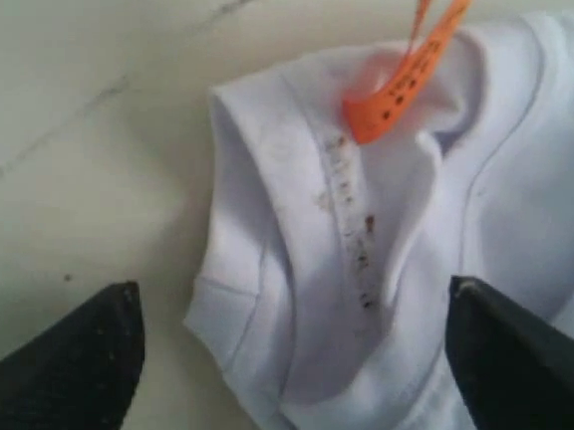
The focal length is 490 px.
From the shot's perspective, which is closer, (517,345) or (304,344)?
(517,345)

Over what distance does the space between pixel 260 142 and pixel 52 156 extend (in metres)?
0.05

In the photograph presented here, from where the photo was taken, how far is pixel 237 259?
0.438 ft

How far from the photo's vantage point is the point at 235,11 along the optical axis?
0.13 metres

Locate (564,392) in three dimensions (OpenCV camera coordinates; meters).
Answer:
(0.041, 0.026, 0.074)

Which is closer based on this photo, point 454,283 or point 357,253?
point 454,283

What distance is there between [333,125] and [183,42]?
4.6cm

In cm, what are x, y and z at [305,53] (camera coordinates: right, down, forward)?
(0.5, -4.7, 14.1)

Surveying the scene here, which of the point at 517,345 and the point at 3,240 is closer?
the point at 517,345

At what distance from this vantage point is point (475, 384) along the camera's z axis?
0.11 m

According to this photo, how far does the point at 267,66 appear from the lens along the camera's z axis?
0.14 m

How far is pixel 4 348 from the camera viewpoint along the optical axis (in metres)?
0.13

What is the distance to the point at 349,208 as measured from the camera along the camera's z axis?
133mm

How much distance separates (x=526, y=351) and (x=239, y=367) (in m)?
0.08

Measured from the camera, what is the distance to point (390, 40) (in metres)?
0.15

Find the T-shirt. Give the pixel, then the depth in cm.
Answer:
(301, 298), 13.6 cm

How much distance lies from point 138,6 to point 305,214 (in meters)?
0.07

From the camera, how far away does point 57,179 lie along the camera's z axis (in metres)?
0.13
